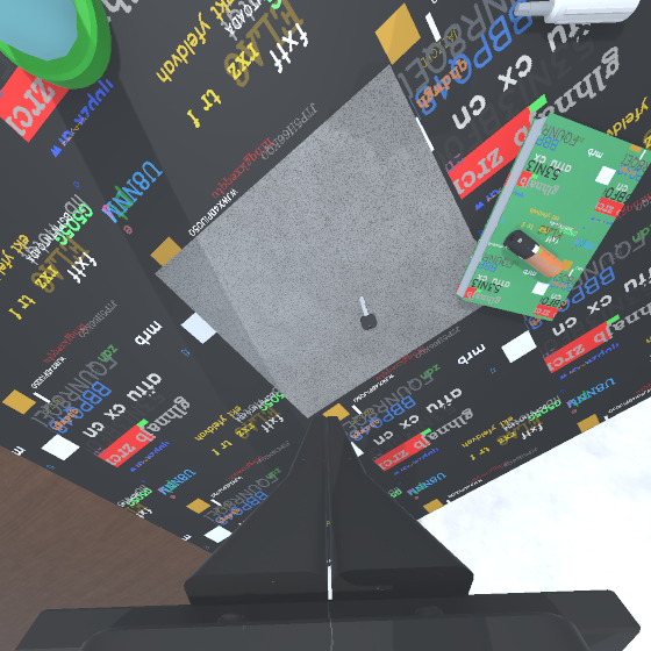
Depth order question: does the key at 366,317 come after the surface at 64,521 going away from the camera?
1. Yes 2. No
Answer:
2. No
Give me the depth of the battery at 533,254.
1. 1137 mm 2. 587 mm 3. 303 mm 4. 2204 mm
Answer:
3. 303 mm
What's the distance to the book at 556,209 from the camera position?
1. 442 mm 2. 305 mm 3. 211 mm 4. 146 mm
Answer:
2. 305 mm
Tell me how far it is between the battery at 533,254 and the book at 556,209.
1. 32 mm 2. 18 mm 3. 57 mm
Answer:
3. 57 mm
Compute the norm of the vector from the key at 366,317 to the surface at 143,44.
1. 566 mm 2. 341 mm
Answer:
2. 341 mm
